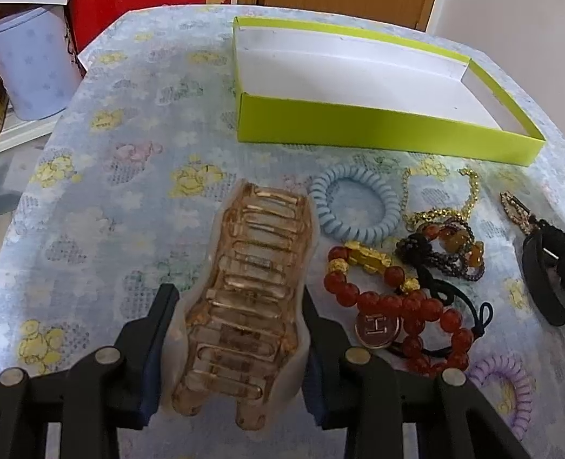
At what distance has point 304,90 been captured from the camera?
0.251m

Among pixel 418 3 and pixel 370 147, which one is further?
pixel 418 3

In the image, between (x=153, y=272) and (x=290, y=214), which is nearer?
(x=290, y=214)

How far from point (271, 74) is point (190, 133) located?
0.340 ft

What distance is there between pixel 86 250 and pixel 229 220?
0.271 ft

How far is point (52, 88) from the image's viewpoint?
54.3cm

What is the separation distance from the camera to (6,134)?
0.526 metres

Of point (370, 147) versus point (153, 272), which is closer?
point (153, 272)

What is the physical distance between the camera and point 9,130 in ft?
1.759

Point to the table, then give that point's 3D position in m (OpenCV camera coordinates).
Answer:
(106, 181), at (-0.098, -0.026, 0.165)

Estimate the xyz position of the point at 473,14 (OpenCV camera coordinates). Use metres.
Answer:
(0.881, -0.888, 1.043)

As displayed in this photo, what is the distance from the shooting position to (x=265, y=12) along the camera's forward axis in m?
0.370

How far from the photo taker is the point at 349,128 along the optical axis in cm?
20.1

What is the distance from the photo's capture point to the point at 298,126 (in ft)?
0.640

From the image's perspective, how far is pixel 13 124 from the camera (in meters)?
0.549

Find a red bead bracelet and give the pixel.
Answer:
(392, 311)

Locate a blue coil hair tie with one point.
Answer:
(354, 208)

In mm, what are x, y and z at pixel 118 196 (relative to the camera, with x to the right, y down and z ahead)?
(-87, -17, 161)

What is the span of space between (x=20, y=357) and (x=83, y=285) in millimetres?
46

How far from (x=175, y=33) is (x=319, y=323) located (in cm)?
33.6
